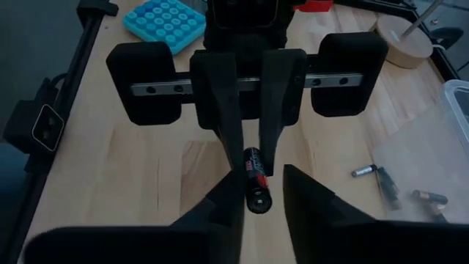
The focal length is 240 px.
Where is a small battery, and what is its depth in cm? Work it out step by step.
Location: (432, 197)
Edges: (412, 193), (448, 201)
Size in the image = sqrt((448 - 412)^2 + (201 - 193)^2) = 37 px
True size ≈ 4.3 cm
Distance from the camera = focal length * true size / size in the image = 240 * 4.3 / 37 = 27.9 cm
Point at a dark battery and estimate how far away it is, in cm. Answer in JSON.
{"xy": [258, 193], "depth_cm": 8.7}
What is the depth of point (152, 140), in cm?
31.3
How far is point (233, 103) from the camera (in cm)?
12.6
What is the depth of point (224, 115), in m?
0.123
